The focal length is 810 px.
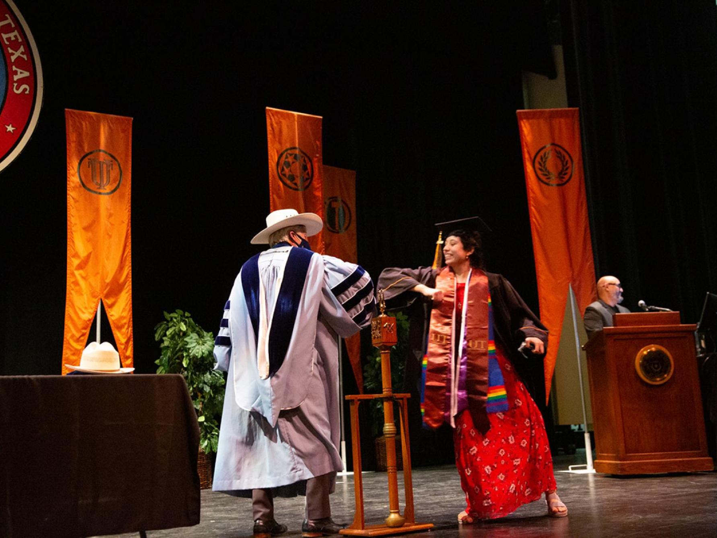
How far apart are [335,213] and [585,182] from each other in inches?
99.0

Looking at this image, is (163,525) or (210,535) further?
(210,535)

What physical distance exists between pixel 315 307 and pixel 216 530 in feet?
3.66

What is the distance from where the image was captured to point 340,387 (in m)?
7.70

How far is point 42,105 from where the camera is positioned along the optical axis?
21.1 ft

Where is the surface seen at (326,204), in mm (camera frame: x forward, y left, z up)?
(7851, 312, 625)

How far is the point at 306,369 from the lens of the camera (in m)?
3.37

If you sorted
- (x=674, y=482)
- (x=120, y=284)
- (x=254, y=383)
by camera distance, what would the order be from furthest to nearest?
(x=120, y=284) > (x=674, y=482) > (x=254, y=383)

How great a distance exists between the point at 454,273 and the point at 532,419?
2.42 feet

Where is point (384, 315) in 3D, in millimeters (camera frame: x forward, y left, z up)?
(3244, -103, -185)

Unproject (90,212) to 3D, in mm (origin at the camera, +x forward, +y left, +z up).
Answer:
(5939, 1965, 411)

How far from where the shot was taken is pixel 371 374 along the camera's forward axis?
777cm

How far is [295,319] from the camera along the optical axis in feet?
11.2

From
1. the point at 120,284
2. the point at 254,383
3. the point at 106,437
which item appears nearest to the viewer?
the point at 106,437

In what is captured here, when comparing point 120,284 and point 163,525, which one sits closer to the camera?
point 163,525

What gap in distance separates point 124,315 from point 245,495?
286 centimetres

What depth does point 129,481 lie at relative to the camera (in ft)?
9.30

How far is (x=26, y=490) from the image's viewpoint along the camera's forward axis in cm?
264

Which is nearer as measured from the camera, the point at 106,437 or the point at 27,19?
the point at 106,437

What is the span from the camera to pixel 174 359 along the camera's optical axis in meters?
6.73

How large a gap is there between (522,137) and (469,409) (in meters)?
3.35

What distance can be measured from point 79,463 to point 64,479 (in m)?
0.07

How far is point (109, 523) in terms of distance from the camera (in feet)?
9.05
